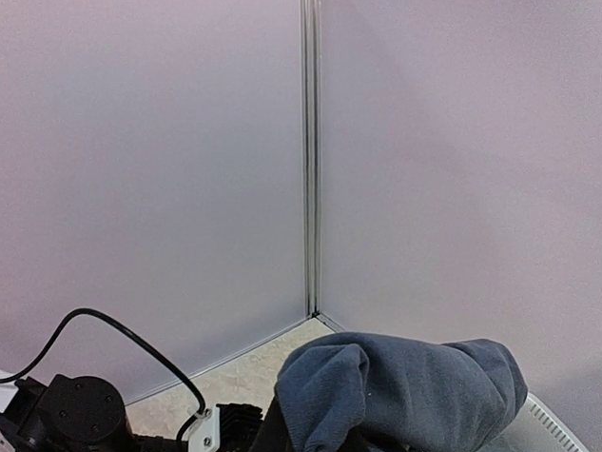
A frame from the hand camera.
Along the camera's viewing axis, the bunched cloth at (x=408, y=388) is 8.4 cm out.
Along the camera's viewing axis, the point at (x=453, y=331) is 55.8 cm out.
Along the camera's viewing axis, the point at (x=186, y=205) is 60.0 cm out.
